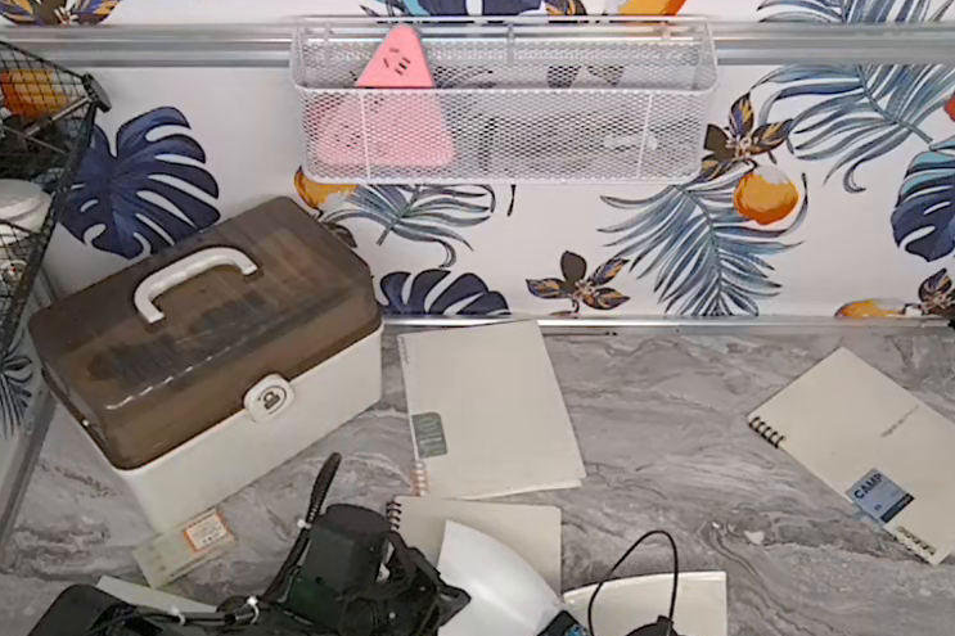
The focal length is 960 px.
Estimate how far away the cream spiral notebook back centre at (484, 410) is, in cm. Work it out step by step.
Opposite edges: (405, 415), (564, 404)
Physical span ≈ 19.1 cm
Apparent span = sqrt((564 - 405)^2 + (415 - 404)^2) = 159 px
Depth = focal length * physical span / apparent span = 960 * 19.1 / 159 = 115.3 cm
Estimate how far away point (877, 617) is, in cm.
98.3
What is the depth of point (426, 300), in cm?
126.0
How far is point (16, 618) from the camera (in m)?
0.979
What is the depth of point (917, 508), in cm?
105.9
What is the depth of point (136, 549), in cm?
101.7
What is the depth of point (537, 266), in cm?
122.1
